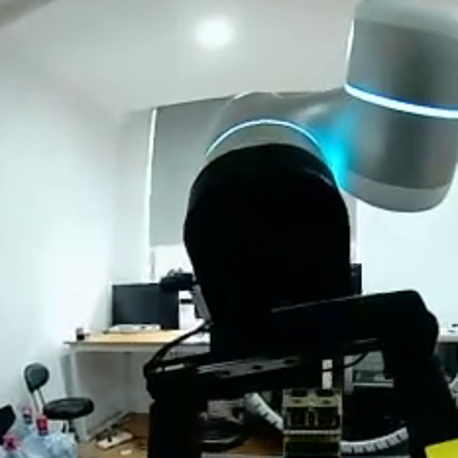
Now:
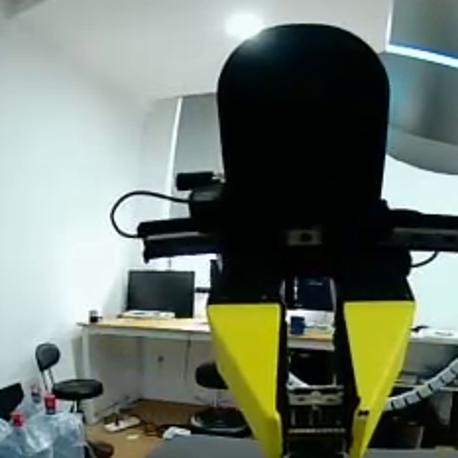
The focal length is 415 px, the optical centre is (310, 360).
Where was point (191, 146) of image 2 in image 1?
[169, 156]
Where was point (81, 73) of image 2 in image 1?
[55, 90]
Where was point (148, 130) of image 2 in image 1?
[124, 143]
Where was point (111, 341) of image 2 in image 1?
[98, 357]
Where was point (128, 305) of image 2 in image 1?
[114, 320]
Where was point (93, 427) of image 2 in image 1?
[86, 445]
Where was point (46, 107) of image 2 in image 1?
[21, 126]
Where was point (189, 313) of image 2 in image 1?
[175, 324]
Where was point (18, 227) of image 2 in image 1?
[0, 248]
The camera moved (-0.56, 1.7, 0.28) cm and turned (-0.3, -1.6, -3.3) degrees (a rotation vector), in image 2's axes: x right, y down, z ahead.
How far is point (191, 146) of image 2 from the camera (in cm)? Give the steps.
In image 1: (169, 156)
Lens distortion: too large to triangulate
Estimated depth ≈ 297.3 cm
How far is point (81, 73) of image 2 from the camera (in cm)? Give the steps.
In image 1: (55, 90)
Lens distortion: too large to triangulate
Estimated depth ≈ 200.5 cm
